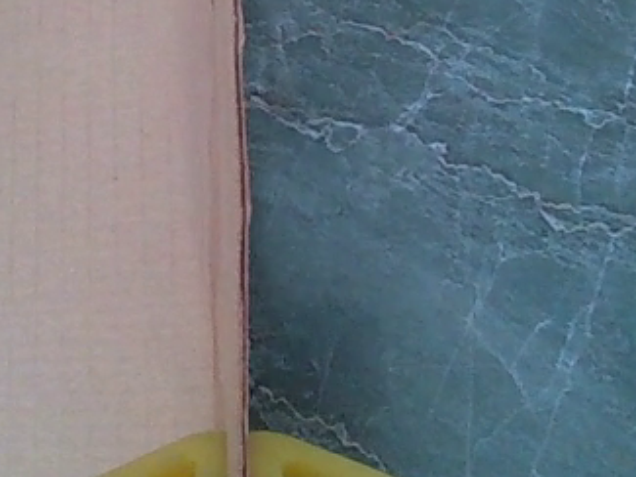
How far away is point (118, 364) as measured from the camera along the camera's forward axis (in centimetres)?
11.2

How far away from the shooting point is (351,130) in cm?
13.2

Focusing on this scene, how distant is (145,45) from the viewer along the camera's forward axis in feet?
0.395

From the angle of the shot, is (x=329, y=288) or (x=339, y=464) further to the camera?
(x=329, y=288)

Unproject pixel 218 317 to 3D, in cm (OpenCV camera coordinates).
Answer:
(-1.5, 1.1, 11.2)

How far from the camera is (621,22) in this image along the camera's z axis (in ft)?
0.452

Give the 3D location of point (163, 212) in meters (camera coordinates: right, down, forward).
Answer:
(-0.024, -0.004, 0.115)

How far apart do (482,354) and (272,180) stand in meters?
0.044

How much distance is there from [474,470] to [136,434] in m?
0.053

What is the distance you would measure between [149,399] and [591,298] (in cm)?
7.2

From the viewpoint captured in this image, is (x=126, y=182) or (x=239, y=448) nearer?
(x=239, y=448)

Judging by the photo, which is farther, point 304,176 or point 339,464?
point 304,176

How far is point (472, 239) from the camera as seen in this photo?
130mm

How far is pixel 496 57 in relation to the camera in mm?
136

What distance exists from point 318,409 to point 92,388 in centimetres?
3.6

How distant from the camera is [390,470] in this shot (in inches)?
4.86

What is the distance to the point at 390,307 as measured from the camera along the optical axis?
0.128 m

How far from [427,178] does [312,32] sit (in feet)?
0.109

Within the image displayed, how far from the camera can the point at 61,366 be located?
0.371 feet

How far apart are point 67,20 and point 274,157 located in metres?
0.042

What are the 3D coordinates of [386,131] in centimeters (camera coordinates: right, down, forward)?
(1.2, -1.8, 13.2)
